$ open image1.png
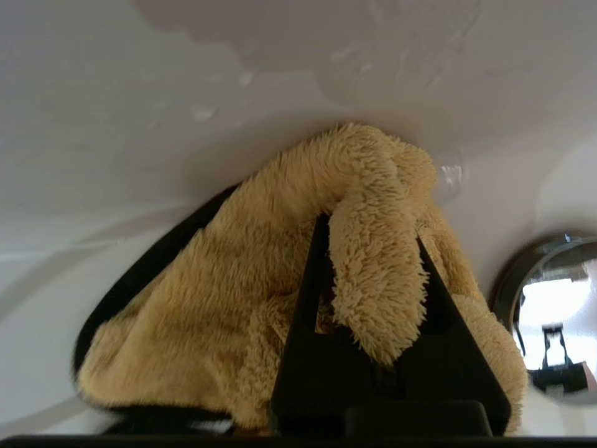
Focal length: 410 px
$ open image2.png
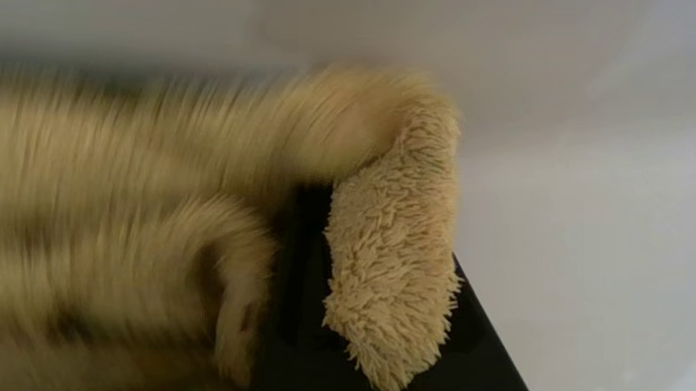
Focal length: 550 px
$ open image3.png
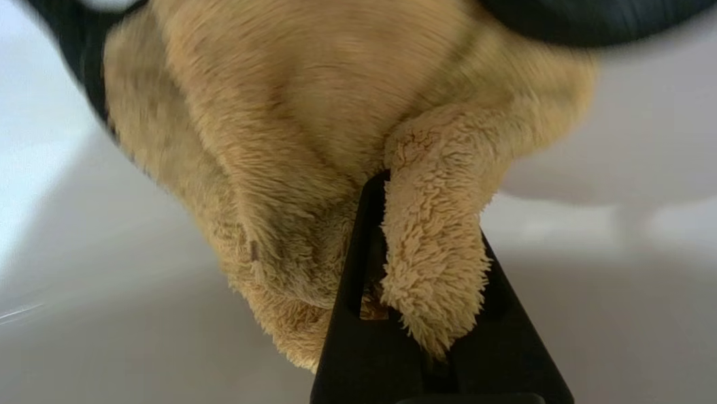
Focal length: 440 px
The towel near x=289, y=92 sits 4.7 inches from the camera.
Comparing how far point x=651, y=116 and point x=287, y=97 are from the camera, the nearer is point x=287, y=97.
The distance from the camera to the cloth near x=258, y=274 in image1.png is 5.2 inches.
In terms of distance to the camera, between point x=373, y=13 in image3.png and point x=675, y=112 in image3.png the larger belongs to point x=675, y=112 in image3.png.
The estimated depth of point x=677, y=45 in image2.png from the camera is 6.0 inches.
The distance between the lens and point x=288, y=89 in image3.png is 4.7 inches.
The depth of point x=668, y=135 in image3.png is 6.0 inches.
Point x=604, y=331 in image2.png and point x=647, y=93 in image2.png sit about 2.6 inches from each other.
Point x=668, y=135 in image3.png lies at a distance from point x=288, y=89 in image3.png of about 5.2 inches.
